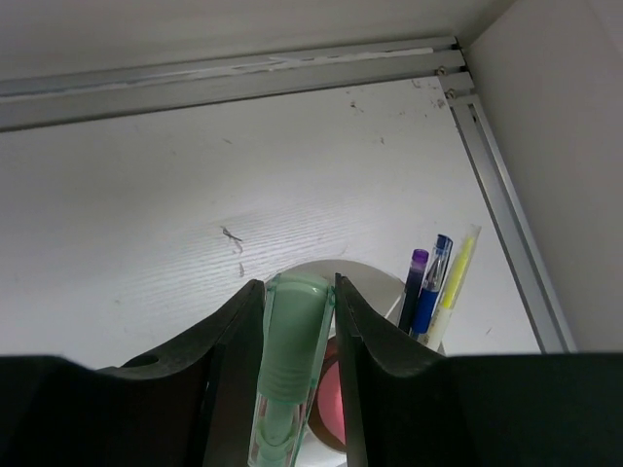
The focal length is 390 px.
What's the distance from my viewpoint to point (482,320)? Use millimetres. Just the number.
369
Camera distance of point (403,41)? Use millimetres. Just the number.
429
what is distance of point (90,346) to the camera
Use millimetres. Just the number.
272
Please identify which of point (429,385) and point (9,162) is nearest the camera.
point (429,385)
